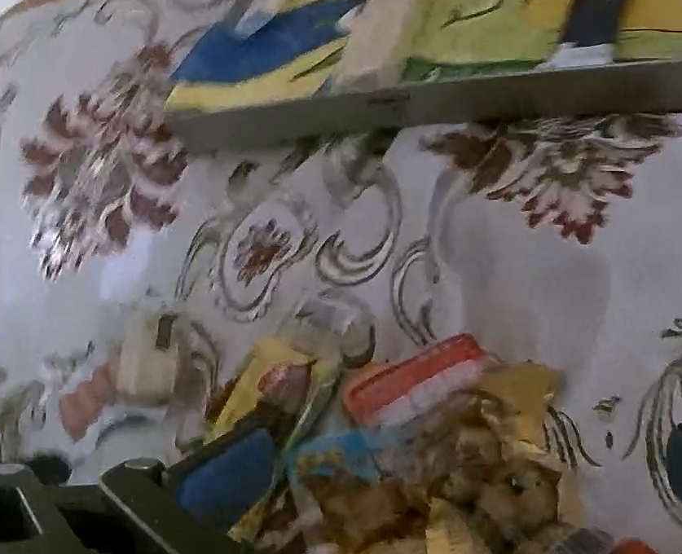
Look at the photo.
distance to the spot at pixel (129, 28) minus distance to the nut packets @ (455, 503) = 25.8 centimetres
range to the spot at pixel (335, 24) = 44.9 centimetres
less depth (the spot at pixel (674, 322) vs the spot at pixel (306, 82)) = The spot at pixel (674, 322)
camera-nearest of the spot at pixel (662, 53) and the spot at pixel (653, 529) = The spot at pixel (653, 529)
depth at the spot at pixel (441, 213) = 30.8 centimetres
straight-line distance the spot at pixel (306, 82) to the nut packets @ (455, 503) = 29.9 centimetres
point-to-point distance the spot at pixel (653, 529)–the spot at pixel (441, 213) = 18.4 centimetres
